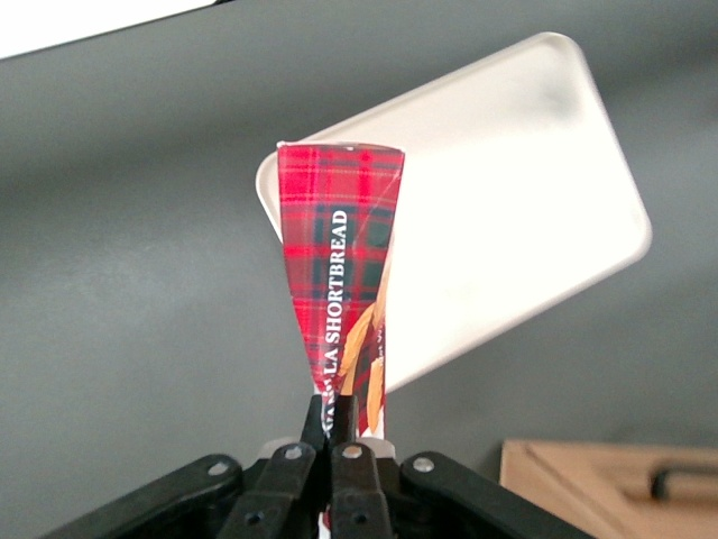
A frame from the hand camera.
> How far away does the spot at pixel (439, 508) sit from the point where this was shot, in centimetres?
~9.9 centimetres
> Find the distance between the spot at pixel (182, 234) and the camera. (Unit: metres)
~0.428 metres
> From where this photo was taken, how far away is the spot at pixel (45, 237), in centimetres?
~41.1 centimetres
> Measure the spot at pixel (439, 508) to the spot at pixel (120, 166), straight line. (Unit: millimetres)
~436 millimetres
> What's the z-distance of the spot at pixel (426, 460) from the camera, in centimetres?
~10.8 centimetres
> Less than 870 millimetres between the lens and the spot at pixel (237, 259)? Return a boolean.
true
